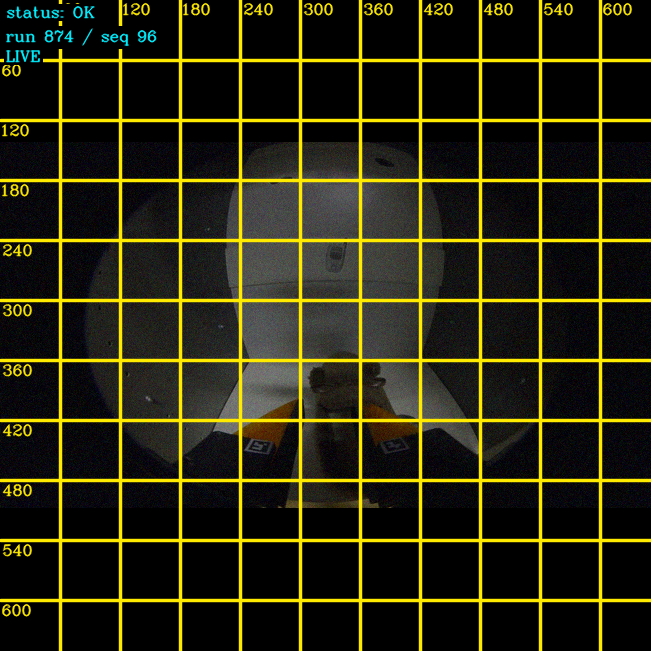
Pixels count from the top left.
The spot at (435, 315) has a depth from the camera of 25 centimeters.
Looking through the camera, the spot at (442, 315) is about 23 centimeters away.
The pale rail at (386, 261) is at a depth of 21 centimeters.
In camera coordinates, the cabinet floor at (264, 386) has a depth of 23 centimeters.
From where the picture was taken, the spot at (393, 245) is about 20 centimeters away.
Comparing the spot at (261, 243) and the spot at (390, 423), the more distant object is the spot at (261, 243).
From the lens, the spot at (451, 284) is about 19 centimeters away.
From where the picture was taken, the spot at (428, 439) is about 6 centimeters away.
